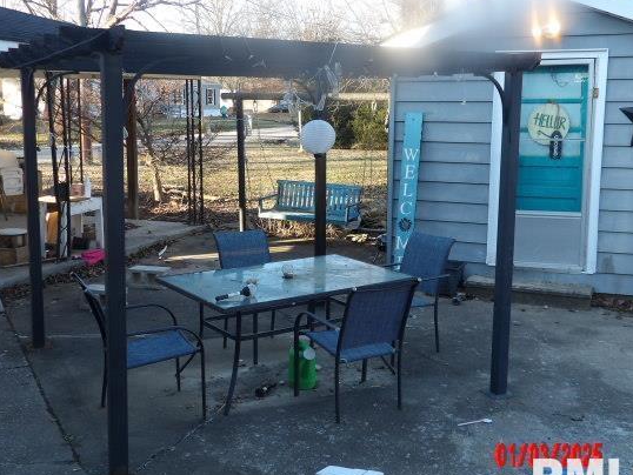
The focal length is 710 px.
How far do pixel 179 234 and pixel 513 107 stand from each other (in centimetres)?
652

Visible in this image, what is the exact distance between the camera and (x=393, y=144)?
7.55 meters

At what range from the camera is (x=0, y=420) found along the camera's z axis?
4.25 m

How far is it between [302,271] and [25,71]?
2468mm

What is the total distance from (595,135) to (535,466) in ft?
13.2

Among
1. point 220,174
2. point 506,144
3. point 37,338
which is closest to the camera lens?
point 506,144

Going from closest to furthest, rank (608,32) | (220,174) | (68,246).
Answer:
(608,32) < (68,246) < (220,174)

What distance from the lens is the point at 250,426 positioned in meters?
4.21

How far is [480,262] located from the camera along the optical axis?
7.37 meters

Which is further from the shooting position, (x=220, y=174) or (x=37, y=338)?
(x=220, y=174)

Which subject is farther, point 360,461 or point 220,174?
point 220,174

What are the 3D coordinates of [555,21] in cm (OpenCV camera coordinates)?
(227, -205, 671)

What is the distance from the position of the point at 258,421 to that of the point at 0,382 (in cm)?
185

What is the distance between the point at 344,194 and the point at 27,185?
4.91 meters

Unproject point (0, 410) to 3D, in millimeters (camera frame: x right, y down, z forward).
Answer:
(-1911, 1050, 4378)

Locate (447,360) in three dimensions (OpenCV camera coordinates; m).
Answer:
(0.99, 0.92, 5.34)

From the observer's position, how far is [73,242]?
8.79m

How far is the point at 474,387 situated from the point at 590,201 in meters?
2.92

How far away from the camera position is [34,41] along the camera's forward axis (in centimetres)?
439

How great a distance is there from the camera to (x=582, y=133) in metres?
6.90

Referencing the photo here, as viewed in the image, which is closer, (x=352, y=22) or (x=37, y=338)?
(x=37, y=338)

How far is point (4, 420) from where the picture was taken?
13.9 feet

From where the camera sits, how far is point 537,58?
4.27 meters
